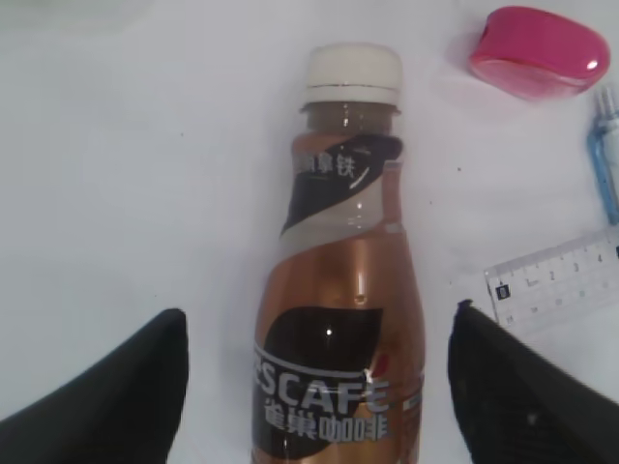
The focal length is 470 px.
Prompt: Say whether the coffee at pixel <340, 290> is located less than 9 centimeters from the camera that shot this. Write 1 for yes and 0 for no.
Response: 0

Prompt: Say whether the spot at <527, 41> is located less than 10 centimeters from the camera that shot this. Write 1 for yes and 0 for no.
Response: 0

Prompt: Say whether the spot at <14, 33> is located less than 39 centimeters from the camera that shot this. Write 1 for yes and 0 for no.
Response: 1

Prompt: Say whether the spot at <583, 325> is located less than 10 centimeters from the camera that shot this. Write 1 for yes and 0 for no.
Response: 0

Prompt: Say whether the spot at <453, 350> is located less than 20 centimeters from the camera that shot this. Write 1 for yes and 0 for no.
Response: 1

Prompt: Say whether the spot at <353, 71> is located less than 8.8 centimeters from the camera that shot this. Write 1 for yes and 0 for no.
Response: 0

